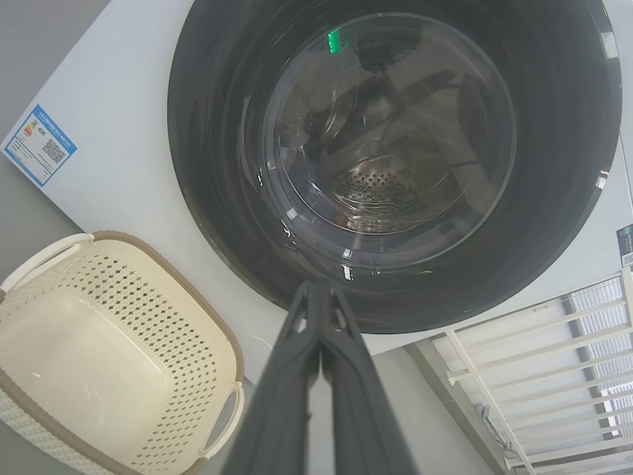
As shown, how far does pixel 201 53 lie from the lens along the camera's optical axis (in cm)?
31.7

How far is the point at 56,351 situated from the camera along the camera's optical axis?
0.426 metres

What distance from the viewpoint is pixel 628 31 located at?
269mm

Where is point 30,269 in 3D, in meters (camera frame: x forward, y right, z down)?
(0.311, -0.277, 0.031)

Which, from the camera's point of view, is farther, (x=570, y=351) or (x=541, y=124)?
(x=570, y=351)

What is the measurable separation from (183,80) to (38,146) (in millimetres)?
266

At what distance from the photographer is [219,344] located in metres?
0.499

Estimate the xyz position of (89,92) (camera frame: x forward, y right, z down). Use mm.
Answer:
(386, -276, -177)

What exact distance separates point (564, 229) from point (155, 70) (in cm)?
49.6

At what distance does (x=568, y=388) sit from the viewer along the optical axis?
4.924ft

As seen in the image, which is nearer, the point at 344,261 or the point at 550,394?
the point at 344,261

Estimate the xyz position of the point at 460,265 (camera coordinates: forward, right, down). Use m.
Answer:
(0.411, 0.188, 0.037)

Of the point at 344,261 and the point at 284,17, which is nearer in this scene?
the point at 284,17

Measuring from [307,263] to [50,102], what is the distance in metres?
0.388

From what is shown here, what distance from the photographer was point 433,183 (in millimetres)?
397

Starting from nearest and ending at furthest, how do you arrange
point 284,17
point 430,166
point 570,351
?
point 284,17
point 430,166
point 570,351

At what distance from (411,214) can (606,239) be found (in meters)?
0.245

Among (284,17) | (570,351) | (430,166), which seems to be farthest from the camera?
(570,351)

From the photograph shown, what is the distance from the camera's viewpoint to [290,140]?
1.285 ft

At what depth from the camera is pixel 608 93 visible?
26.9 centimetres

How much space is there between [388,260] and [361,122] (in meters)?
0.192

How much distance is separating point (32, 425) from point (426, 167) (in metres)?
0.472

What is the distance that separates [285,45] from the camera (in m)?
0.325
